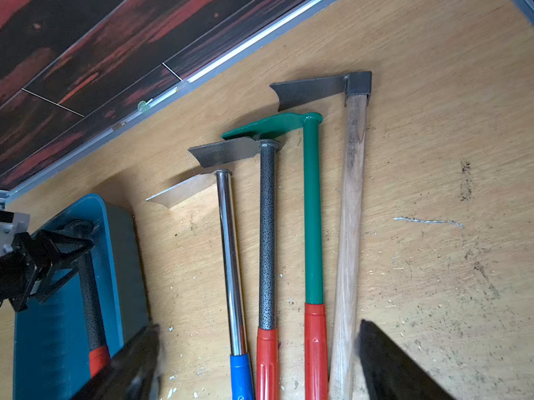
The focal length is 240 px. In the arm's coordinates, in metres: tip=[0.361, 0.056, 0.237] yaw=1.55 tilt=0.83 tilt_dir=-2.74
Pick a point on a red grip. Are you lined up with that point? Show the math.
Red grip: pixel (315, 315)
Going straight down, the gripper lands at: (327, 295)
Gap right in the picture ≈ -0.013 m
Gap up in the picture ≈ -0.020 m
Picture right, in the arm's axes = (cos(yaw), sin(yaw)) = (cos(1.55), sin(1.55)) = (0.021, 1.000)
Picture up, in the arm's axes = (-sin(yaw), cos(yaw)) = (-1.000, 0.021)
Move = gap right * picture right + gap up * picture up = -0.013 * (0.021, 1.000) + (-0.020) * (-1.000, 0.021) = (0.020, -0.013) m
New position = tip + move = (0.361, 0.056) + (0.020, -0.013) = (0.381, 0.043) m
Distance to move = sqrt(0.020^2 + (-0.013)^2) = 0.024 m
Lined up (within 0.02 m)? 0.024 >= 0.02, so no
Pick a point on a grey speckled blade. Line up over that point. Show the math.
Grey speckled blade: pixel (217, 153)
Going straight down, the gripper lands at: (327, 295)
Gap right in the picture ≈ -0.137 m
Gap up in the picture ≈ 0.180 m
Picture right, in the arm's axes = (cos(yaw), sin(yaw)) = (cos(1.55), sin(1.55)) = (0.021, 1.000)
Picture up, in the arm's axes = (-sin(yaw), cos(yaw)) = (-1.000, 0.021)
Move = gap right * picture right + gap up * picture up = -0.137 * (0.021, 1.000) + 0.180 * (-1.000, 0.021) = (-0.183, -0.133) m
New position = tip + move = (0.361, 0.056) + (-0.183, -0.133) = (0.178, -0.077) m
Distance to move = sqrt((-0.183)^2 + (-0.133)^2) = 0.226 m
Lined up to begin with (within 0.02 m)? 0.226 >= 0.02, so no
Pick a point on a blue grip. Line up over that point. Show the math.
Blue grip: pixel (241, 374)
Going straight down, the gripper lands at: (327, 295)
Gap right in the picture ≈ -0.108 m
Gap up in the picture ≈ -0.090 m
Picture right, in the arm's axes = (cos(yaw), sin(yaw)) = (cos(1.55), sin(1.55)) = (0.021, 1.000)
Picture up, in the arm's axes = (-sin(yaw), cos(yaw)) = (-1.000, 0.021)
Move = gap right * picture right + gap up * picture up = -0.108 * (0.021, 1.000) + (-0.090) * (-1.000, 0.021) = (0.088, -0.110) m
New position = tip + move = (0.361, 0.056) + (0.088, -0.110) = (0.449, -0.054) m
Distance to move = sqrt(0.088^2 + (-0.110)^2) = 0.141 m
Lined up to begin with (within 0.02 m)? 0.141 >= 0.02, so no
